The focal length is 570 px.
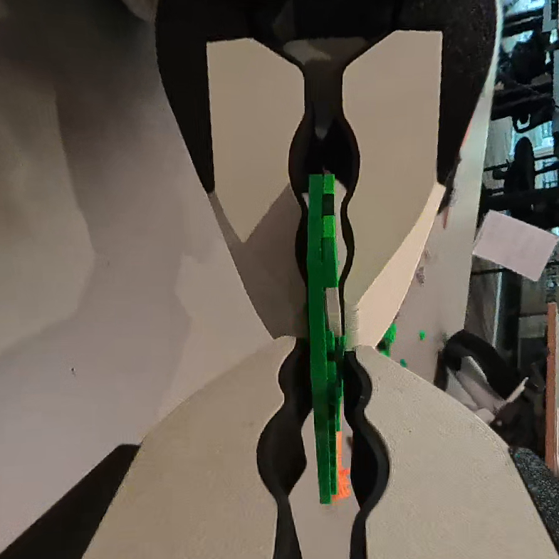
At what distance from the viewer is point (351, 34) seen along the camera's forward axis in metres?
0.182

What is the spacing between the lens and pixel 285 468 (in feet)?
0.308

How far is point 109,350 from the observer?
23.5cm

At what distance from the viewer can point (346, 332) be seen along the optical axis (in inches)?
5.96

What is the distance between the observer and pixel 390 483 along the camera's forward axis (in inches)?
3.20

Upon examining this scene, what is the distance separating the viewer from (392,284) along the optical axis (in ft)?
0.508

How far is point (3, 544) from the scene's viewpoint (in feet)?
0.593

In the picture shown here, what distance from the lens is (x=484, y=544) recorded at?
0.069m
